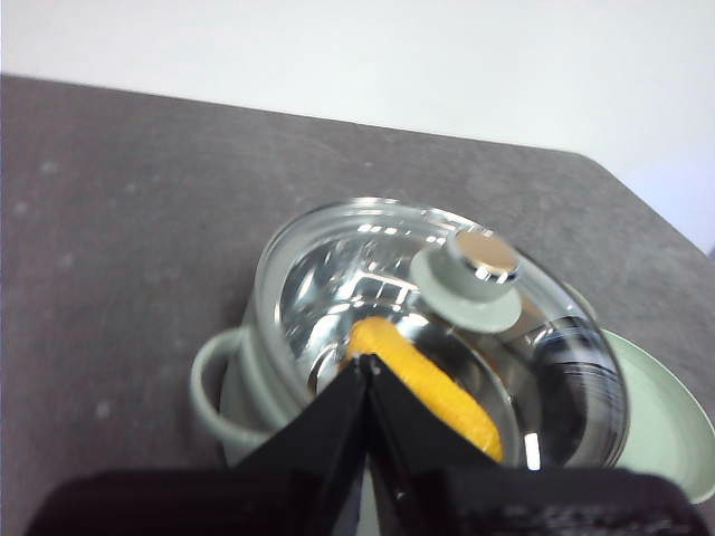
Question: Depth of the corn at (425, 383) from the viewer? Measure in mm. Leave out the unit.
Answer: 343

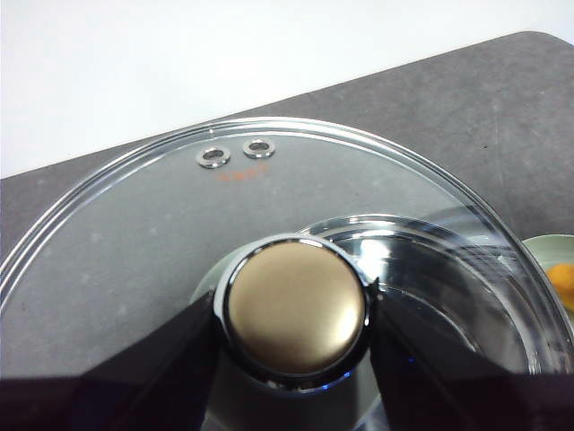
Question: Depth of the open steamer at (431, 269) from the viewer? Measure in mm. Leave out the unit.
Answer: 167

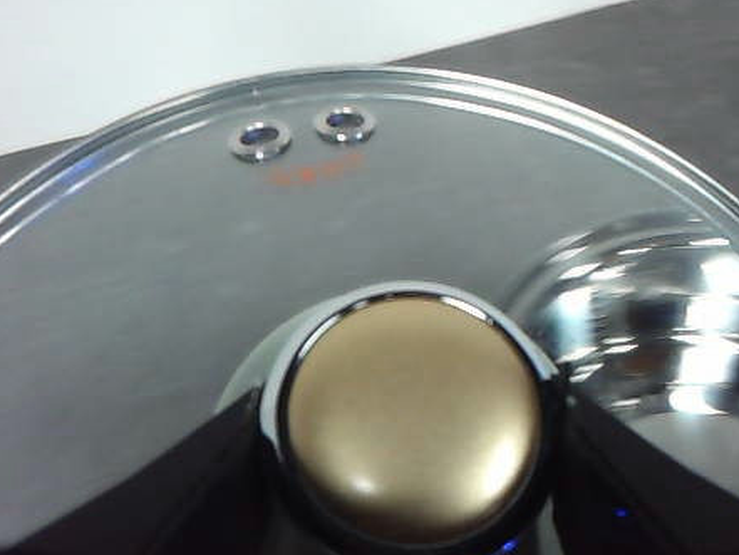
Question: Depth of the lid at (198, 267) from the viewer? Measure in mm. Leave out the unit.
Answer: 179

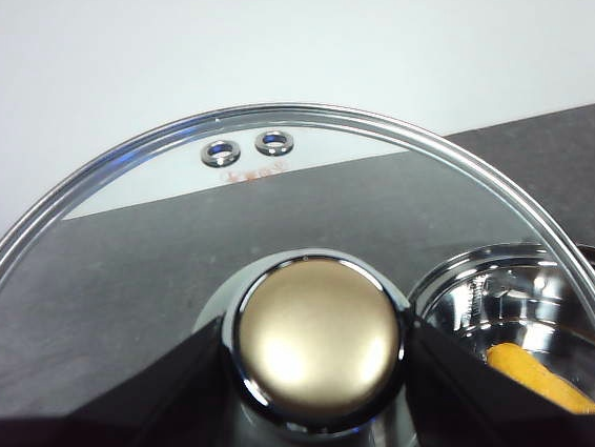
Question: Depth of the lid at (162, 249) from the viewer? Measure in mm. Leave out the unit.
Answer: 760

